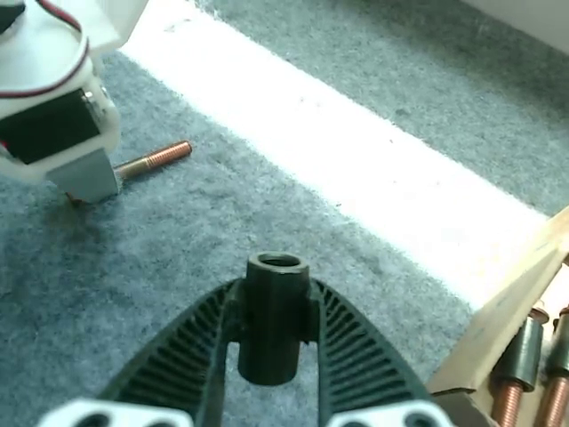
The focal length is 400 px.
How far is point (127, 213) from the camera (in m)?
0.229
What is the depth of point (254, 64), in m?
0.305
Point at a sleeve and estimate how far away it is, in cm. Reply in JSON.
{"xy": [273, 311], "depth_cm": 12.1}
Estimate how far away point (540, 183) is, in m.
0.283
